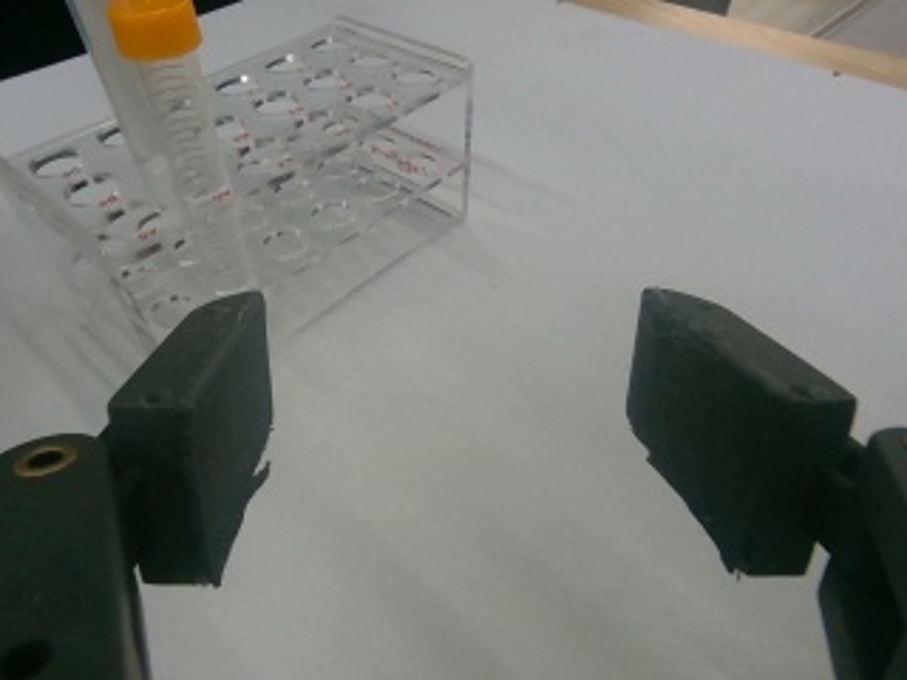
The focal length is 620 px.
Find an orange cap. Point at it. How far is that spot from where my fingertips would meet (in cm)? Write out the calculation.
Where the fingertips would meet: at (456, 375), depth ≈ 11.2 cm
Orange cap: at (154, 43), depth ≈ 15.0 cm
Forward = object depth - fingertip depth = 15.0 - 11.2 = 3.8 cm
Right of the fingertips ≈ -7.1 cm
Down from the fingertips ≈ -7.9 cm
Straight-line distance = sqrt(forward^2 + right^2 + down^2) = sqrt(3.8^2 + (-7.1)^2 + (-7.9)^2) = 11.3 cm
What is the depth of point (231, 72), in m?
0.247
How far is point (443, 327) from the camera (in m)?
0.238
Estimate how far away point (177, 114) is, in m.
0.166
